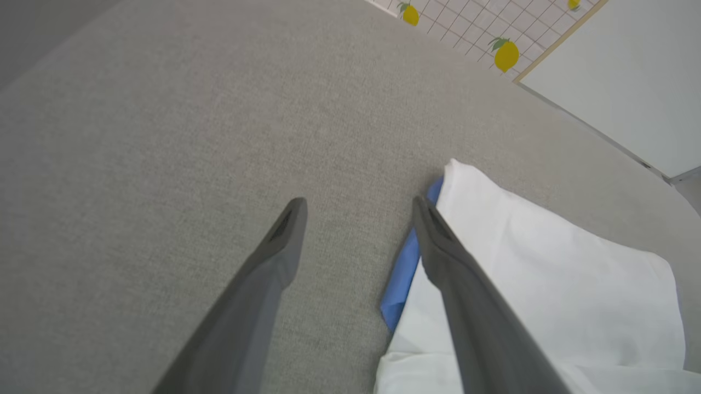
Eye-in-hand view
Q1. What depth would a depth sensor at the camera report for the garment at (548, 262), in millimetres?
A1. about 234 millimeters

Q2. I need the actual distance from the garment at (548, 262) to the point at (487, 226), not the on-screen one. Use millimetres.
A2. about 71 millimeters

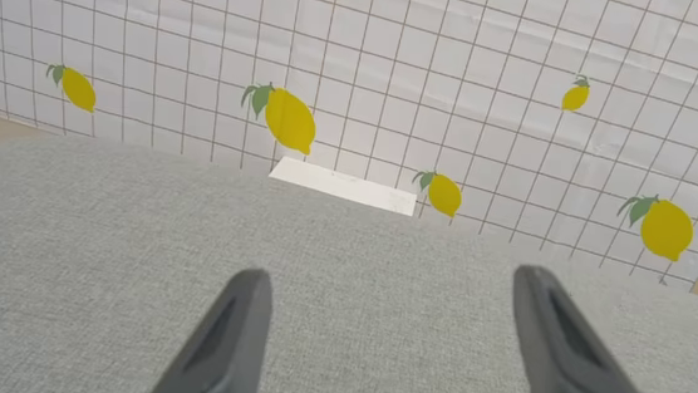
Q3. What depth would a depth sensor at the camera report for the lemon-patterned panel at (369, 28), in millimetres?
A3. about 844 millimeters

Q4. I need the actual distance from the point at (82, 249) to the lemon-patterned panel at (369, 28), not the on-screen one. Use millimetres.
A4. about 608 millimeters

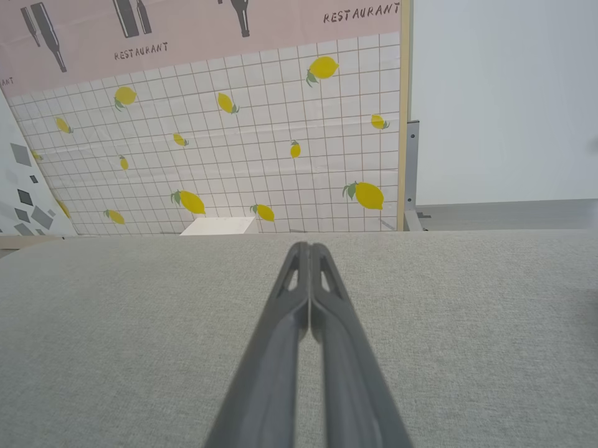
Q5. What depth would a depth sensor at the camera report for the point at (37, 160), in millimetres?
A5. about 1051 millimeters

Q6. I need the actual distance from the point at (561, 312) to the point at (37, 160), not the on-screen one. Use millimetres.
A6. about 1424 millimeters

